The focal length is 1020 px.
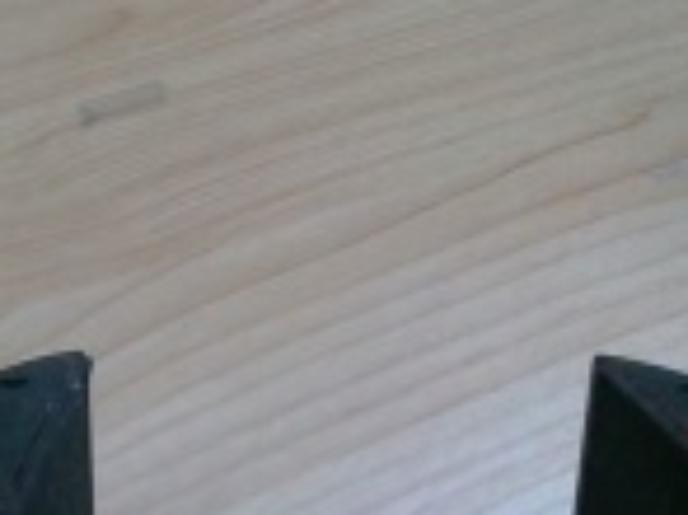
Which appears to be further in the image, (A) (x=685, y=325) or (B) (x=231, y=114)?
(B) (x=231, y=114)

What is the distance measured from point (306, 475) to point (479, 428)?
0.03 metres

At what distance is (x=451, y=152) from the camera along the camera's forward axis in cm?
23.3

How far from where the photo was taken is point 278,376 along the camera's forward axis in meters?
0.18

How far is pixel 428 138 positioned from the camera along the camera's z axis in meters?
0.24

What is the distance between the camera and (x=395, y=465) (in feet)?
0.54

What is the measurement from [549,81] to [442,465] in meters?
0.13

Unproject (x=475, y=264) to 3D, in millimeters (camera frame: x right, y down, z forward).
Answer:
(25, 2, 205)

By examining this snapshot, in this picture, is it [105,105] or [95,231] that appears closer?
[95,231]

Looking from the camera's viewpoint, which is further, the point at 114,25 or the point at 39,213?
the point at 114,25

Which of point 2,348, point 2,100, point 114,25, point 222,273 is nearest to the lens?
point 2,348

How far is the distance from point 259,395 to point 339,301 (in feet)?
0.09

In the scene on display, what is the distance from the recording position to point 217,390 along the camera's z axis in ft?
0.57

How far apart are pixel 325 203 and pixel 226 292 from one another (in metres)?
0.04

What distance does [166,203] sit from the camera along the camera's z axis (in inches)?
8.28

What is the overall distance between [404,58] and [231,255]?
0.288 feet

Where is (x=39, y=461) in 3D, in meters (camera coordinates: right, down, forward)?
(-0.024, 0.016, 0.078)

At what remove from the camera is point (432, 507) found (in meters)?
0.16

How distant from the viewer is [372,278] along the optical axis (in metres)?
0.20

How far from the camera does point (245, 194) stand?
8.45 inches

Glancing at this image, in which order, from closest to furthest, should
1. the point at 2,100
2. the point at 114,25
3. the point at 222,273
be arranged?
the point at 222,273 → the point at 2,100 → the point at 114,25

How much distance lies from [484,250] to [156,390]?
2.94 inches

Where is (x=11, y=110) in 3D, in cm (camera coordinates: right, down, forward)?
(-7.6, -3.3, 23.0)
